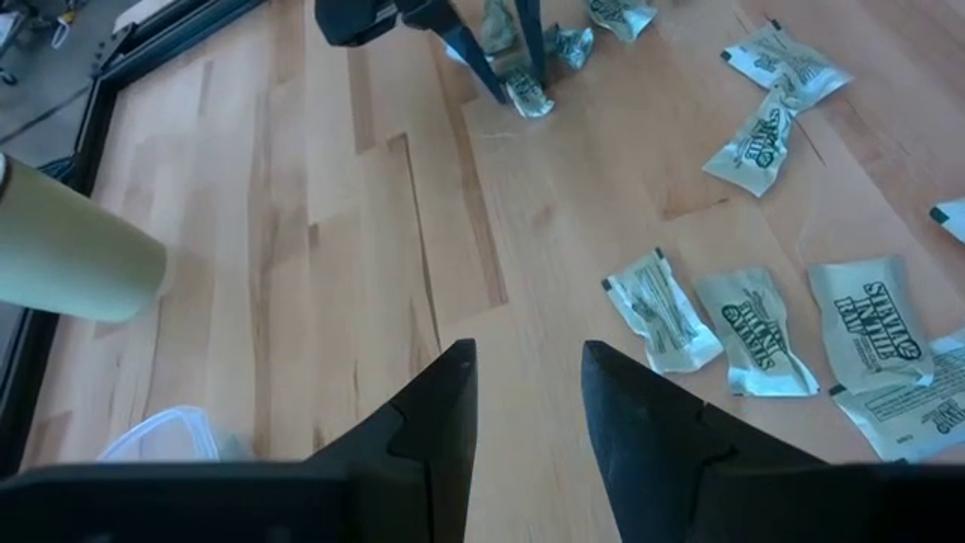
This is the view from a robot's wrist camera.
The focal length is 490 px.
Is the white sachet at (644, 293) small enough across to fit a 3 inches opening?

yes

Tell me the actual length of the white sachet at (644, 293).

2.3 inches

